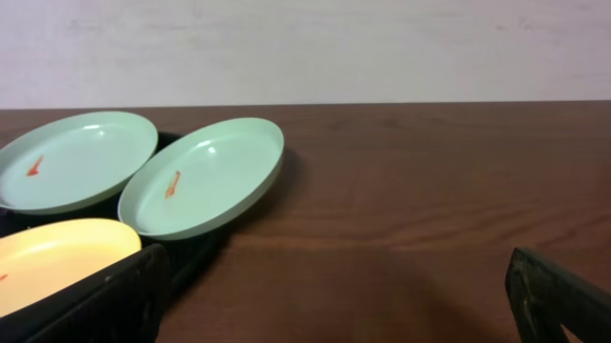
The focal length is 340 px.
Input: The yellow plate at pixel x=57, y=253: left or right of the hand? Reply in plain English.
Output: Easy: left.
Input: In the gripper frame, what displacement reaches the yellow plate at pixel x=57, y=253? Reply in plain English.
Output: The gripper should go 0.254 m left, 0.141 m down and 0.169 m forward.
